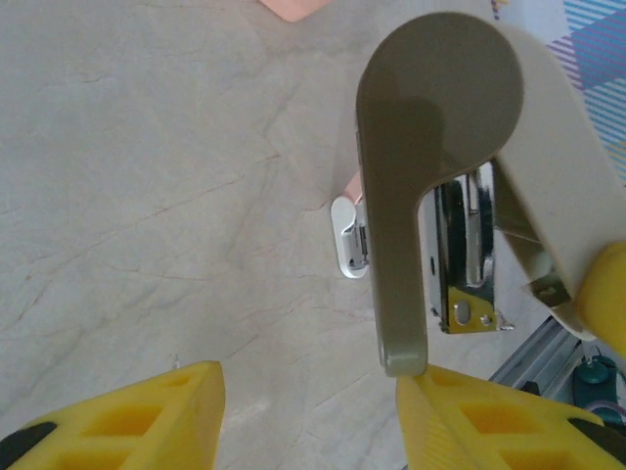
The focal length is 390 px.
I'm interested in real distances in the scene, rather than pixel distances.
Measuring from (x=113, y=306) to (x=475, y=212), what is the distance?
19.4cm

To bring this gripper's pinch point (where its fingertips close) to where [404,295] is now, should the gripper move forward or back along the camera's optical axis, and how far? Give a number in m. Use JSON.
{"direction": "back", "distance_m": 0.025}

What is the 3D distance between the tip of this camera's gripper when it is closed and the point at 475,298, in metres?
0.043

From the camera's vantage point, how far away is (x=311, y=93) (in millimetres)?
317

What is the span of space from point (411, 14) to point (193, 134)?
12.88 inches

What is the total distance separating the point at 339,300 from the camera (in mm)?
307

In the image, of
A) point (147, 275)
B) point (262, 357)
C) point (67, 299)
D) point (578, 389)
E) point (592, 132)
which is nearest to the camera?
point (592, 132)

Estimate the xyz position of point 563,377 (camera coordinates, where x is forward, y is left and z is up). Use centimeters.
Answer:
(57.4, -38.8, -21.3)

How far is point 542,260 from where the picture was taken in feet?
0.257

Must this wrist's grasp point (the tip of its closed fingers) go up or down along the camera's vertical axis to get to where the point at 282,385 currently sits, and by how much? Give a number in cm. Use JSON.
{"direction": "down", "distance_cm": 6.7}

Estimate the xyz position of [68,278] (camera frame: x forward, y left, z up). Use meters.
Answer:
(0.192, 0.120, -0.021)

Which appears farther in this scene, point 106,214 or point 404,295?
point 106,214

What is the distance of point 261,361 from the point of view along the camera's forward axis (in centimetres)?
25.6

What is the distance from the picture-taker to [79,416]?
0.065 metres

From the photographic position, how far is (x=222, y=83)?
0.264 meters

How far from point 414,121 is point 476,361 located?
17.07 inches

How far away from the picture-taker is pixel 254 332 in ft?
0.838

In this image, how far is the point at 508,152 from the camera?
0.201 ft

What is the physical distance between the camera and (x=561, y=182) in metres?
0.062

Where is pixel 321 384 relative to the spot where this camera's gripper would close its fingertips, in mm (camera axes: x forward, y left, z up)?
(192, -10, -75)

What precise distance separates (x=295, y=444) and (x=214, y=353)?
0.091 m

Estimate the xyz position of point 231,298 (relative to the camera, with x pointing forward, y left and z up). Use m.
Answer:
(0.248, 0.049, -0.040)

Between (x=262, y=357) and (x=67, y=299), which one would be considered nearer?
(x=67, y=299)

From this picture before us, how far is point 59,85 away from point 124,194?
0.064 metres

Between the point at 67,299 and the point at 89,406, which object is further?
the point at 67,299

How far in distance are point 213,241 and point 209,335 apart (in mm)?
58

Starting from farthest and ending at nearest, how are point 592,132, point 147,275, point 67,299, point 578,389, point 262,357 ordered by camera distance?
1. point 578,389
2. point 262,357
3. point 147,275
4. point 67,299
5. point 592,132
